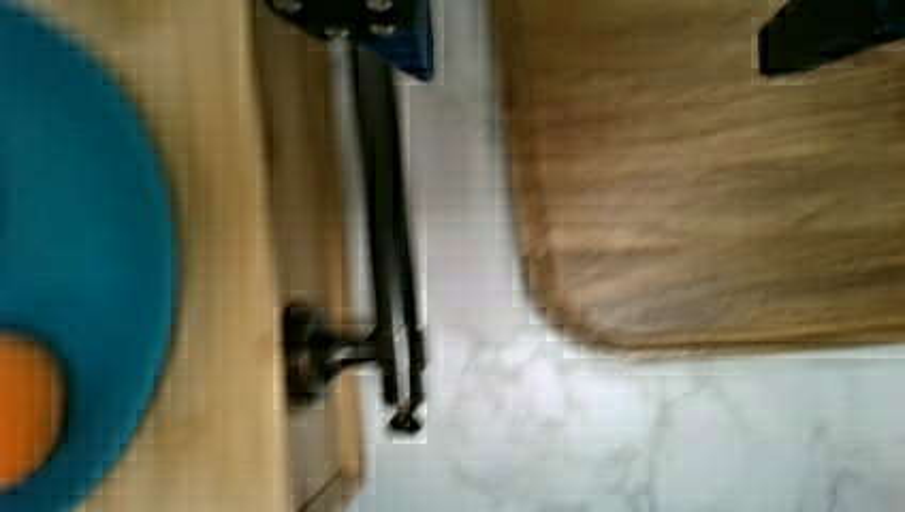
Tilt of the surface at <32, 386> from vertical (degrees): 11°
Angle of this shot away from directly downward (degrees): 6°
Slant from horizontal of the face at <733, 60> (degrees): 1°
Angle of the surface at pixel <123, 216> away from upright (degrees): 66°
